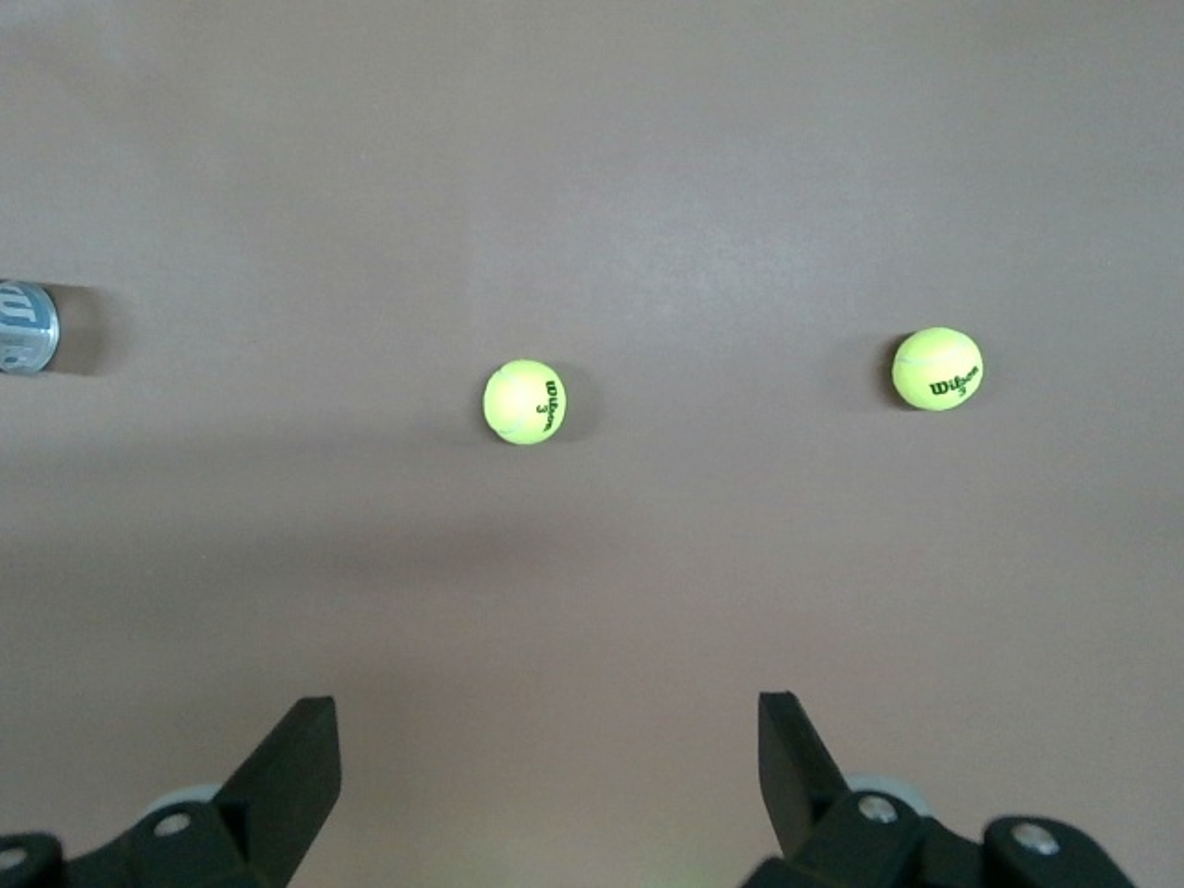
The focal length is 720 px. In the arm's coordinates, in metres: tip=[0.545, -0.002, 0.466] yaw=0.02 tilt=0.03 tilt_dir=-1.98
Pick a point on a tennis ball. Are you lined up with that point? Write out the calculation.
Tennis ball: pixel (524, 393)
Where the gripper would land: (585, 439)
Error right in the image ≈ -0.045 m
Error up in the image ≈ 0.045 m
Image right, in the arm's axes = (cos(yaw), sin(yaw)) = (cos(0.02), sin(0.02)) = (1.000, 0.020)
Image up, in the arm's axes = (-sin(yaw), cos(yaw)) = (-0.020, 1.000)
Move = error right × image right + error up × image up = -0.045 × (1.000, 0.020) + 0.045 × (-0.020, 1.000) = (-0.046, 0.044) m
Target = tip + move = (0.545, -0.002) + (-0.046, 0.044) = (0.499, 0.042) m
Length of the move = √((-0.046)² + 0.044²) = 0.064 m
Lined up (within 0.02 m)? 0.064 ≥ 0.02, so no
